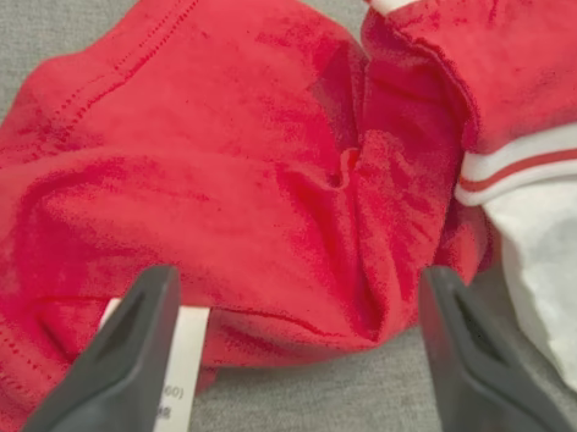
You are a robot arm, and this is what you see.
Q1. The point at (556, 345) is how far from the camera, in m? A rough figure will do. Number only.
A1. 0.20

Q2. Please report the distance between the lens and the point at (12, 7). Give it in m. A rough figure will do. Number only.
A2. 0.21

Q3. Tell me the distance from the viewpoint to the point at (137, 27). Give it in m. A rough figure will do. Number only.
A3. 0.21

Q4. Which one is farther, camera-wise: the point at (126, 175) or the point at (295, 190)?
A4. point at (295, 190)

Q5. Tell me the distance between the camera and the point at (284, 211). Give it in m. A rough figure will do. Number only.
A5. 0.17

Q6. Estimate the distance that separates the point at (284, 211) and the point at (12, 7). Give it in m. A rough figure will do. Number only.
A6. 0.13

